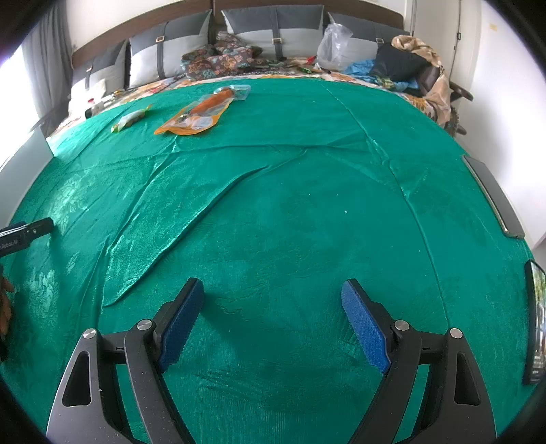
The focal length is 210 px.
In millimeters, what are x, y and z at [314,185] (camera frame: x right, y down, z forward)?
(39, -34, 174)

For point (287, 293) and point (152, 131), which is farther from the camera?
point (152, 131)

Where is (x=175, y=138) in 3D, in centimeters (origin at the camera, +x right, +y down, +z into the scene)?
(-12.0, -11.4, 23.8)

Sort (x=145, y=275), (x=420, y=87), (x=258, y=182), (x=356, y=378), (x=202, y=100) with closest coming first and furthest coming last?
1. (x=356, y=378)
2. (x=145, y=275)
3. (x=258, y=182)
4. (x=202, y=100)
5. (x=420, y=87)

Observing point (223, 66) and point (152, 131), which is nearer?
point (152, 131)

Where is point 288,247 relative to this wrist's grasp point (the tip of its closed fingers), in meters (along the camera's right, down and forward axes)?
(0.012, -0.023, 0.008)

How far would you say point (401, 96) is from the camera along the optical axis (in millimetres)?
667

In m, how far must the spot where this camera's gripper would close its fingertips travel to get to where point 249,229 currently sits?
0.041

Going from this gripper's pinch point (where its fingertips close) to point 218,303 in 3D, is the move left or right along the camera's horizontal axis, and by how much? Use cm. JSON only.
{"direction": "left", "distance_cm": 3.0}

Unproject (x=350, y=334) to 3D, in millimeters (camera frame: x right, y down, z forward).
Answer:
(46, 61, 101)

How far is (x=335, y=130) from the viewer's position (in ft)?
0.783

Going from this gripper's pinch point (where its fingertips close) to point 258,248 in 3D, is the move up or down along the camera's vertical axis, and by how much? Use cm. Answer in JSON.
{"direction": "up", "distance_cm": 2.2}

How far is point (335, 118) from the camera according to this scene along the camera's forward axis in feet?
0.871

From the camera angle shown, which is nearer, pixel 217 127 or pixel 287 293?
pixel 287 293

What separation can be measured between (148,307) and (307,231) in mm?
119

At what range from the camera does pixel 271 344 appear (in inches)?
3.95

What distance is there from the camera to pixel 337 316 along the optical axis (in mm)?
108

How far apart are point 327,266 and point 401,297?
5.5 cm

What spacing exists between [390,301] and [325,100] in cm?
33.8

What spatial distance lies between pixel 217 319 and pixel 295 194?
0.110 metres

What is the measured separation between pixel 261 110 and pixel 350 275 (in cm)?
26.2

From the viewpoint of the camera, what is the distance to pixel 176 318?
0.254 feet

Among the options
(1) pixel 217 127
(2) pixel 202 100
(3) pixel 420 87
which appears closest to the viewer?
(1) pixel 217 127

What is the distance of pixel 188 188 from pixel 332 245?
129 mm

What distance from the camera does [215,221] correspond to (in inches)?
5.99

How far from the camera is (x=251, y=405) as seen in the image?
0.257ft

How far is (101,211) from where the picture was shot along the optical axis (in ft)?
0.535
